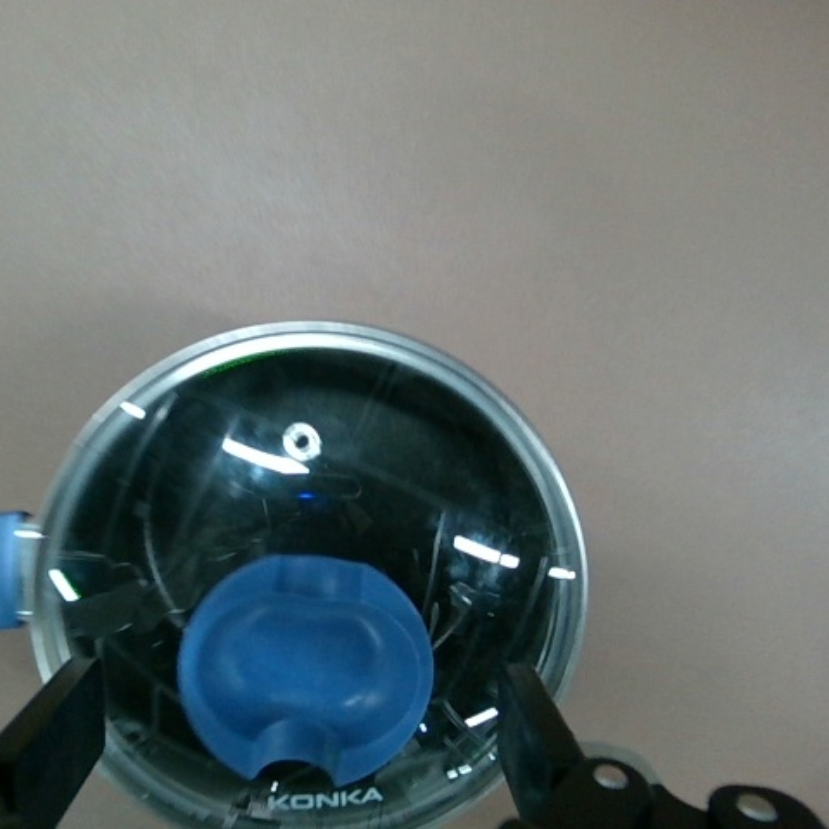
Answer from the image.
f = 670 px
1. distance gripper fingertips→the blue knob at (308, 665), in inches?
0.1 in, roughly.
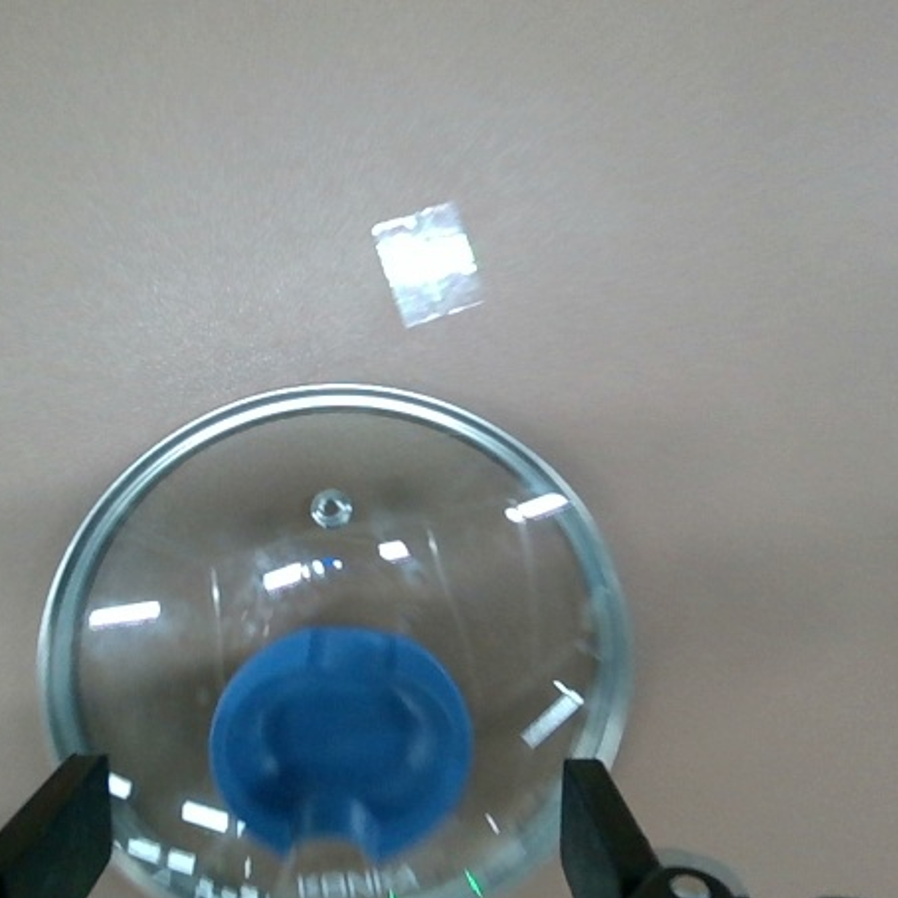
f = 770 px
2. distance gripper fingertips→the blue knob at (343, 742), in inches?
1.0 in, roughly.
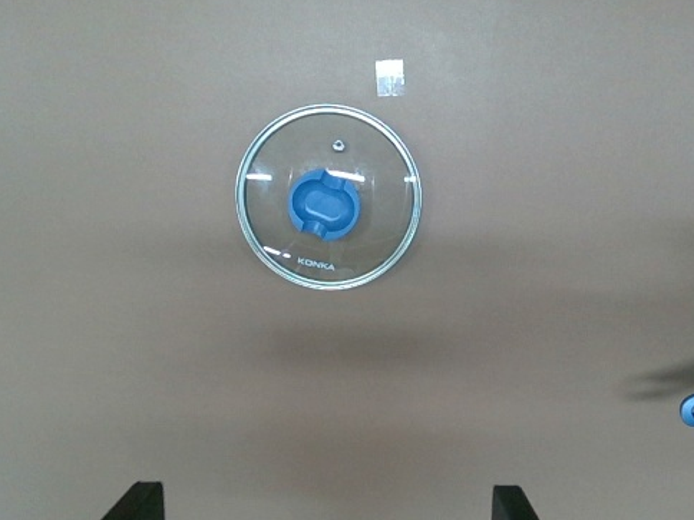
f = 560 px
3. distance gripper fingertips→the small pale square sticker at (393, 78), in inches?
16.0 in, roughly.
